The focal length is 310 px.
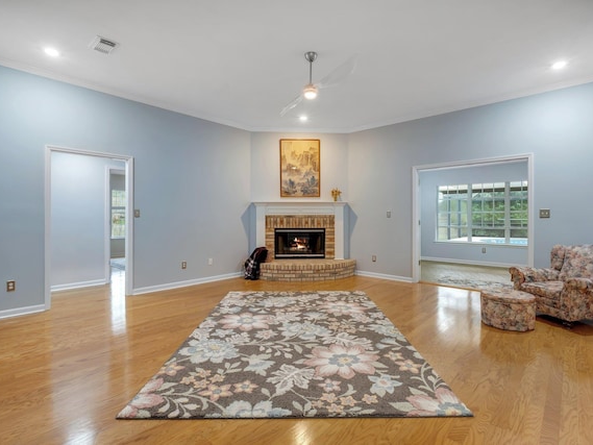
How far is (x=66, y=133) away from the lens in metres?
4.22

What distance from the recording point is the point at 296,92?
462cm

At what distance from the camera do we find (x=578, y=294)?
10.7ft

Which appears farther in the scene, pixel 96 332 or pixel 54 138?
pixel 54 138

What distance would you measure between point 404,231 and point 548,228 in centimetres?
214

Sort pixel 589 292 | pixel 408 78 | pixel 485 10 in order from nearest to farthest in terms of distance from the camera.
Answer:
pixel 485 10 → pixel 589 292 → pixel 408 78

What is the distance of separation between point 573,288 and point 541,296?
1.15 feet

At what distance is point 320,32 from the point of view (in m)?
3.10

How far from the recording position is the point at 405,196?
19.0ft

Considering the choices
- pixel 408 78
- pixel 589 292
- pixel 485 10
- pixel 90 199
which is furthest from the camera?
pixel 90 199

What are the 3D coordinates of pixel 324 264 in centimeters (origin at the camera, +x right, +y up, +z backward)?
(55, -81, -597)

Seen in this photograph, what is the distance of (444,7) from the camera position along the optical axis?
2691mm

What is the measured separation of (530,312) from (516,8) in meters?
2.96

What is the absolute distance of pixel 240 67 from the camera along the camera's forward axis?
3.85 metres

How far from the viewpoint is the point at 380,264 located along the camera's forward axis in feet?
20.1

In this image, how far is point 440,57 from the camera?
3.56 m

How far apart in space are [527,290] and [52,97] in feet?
21.3

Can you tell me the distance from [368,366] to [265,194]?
4.57 metres

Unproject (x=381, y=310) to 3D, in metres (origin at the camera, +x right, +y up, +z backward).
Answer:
(1.12, -1.14, -4.00)

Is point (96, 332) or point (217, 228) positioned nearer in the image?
point (96, 332)

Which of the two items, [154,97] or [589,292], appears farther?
[154,97]

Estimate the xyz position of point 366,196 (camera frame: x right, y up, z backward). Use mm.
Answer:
(1448, 536, -6335)

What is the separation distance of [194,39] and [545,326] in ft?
16.2
